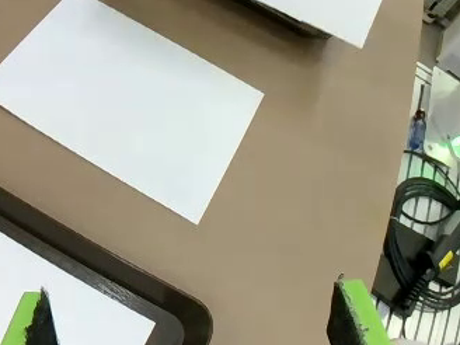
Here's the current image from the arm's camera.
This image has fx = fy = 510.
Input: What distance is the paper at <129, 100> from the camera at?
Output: 60.4 centimeters.
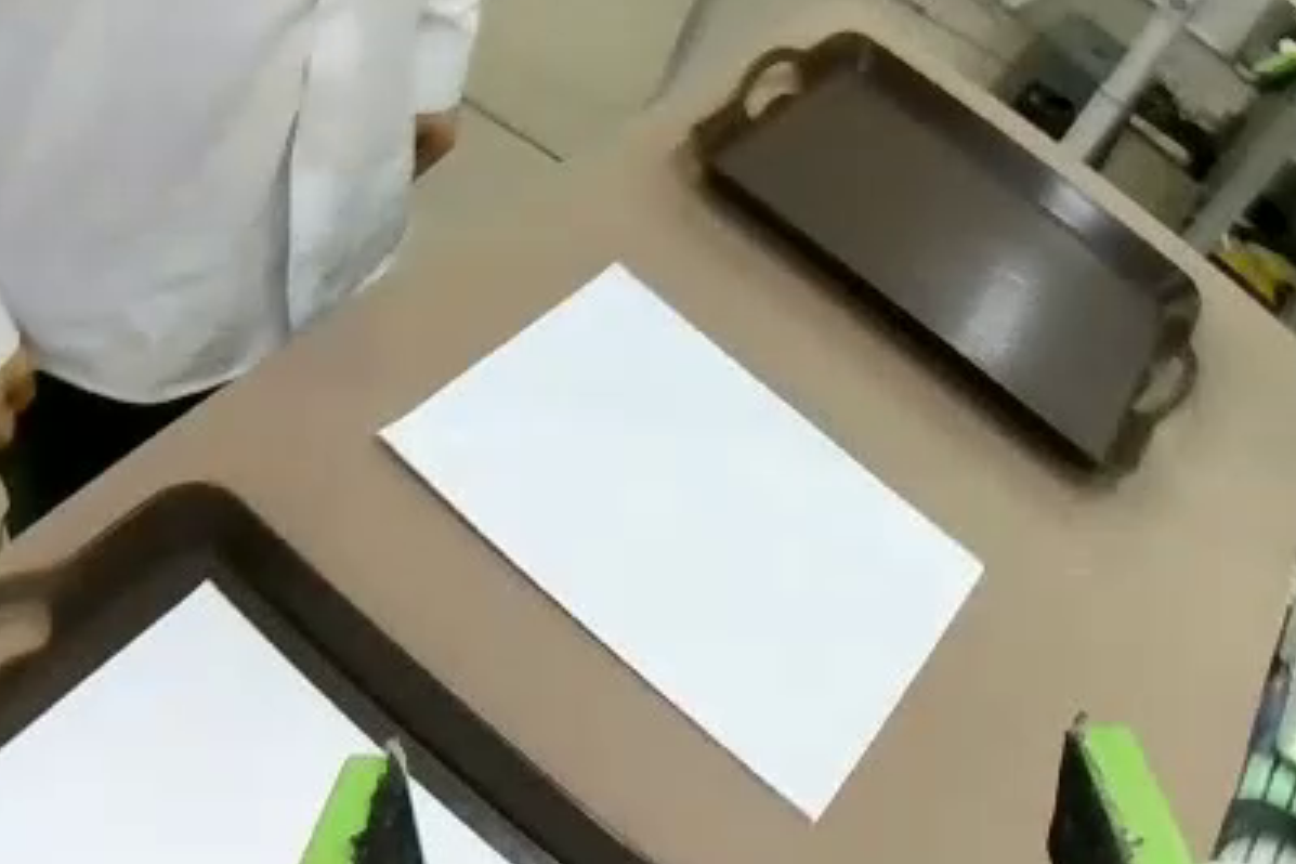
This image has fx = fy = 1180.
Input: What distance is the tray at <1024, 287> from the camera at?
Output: 87.3 centimeters.
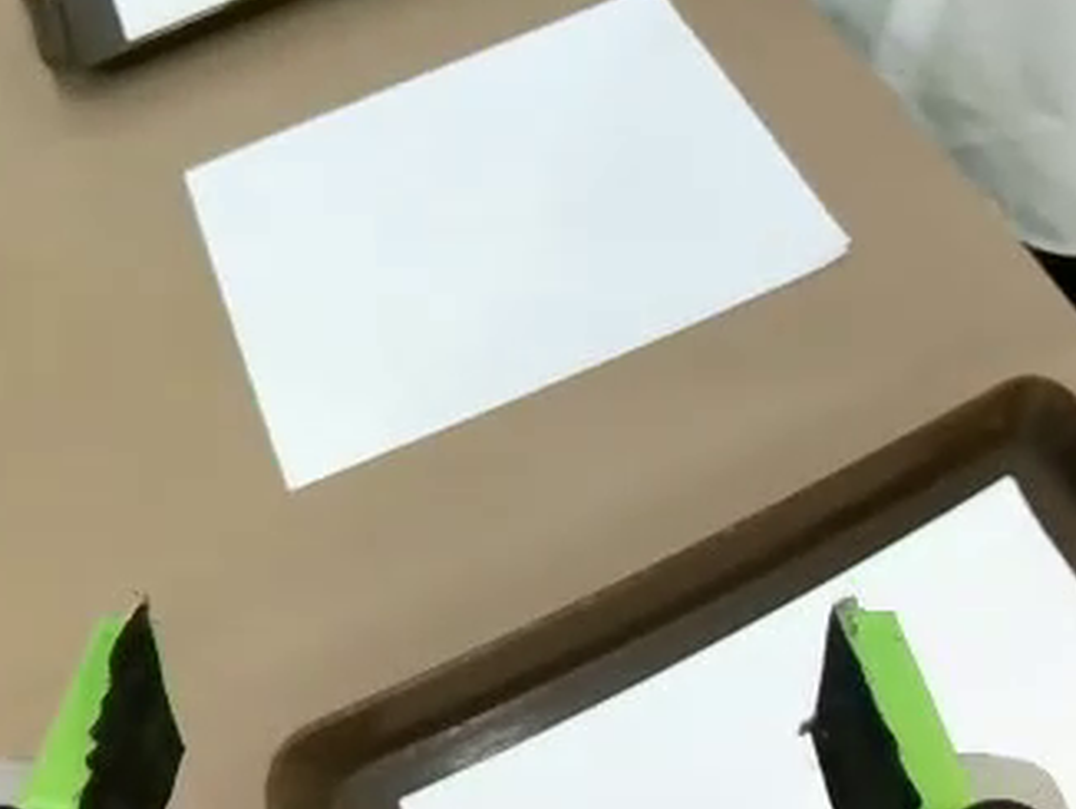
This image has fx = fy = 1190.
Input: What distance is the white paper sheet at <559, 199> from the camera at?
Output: 61.4 centimeters.
